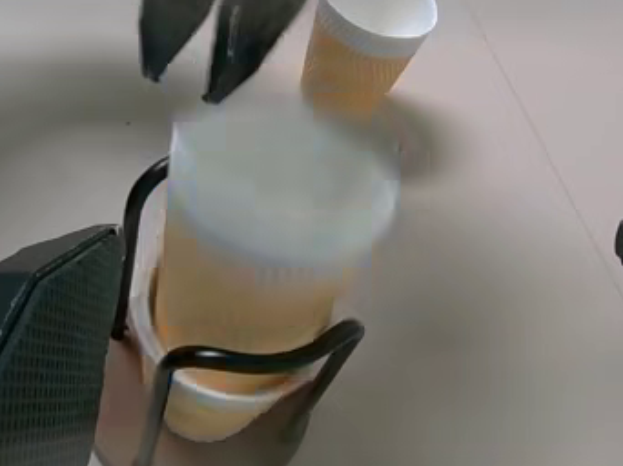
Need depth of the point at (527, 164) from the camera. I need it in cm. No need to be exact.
47 centimetres

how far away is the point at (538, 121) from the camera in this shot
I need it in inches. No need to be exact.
20 inches

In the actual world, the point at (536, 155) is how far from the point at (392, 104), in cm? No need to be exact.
10 centimetres

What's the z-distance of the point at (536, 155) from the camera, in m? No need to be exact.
0.48 metres

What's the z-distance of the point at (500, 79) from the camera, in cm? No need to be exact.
52 centimetres

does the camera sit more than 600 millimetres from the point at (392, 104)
no

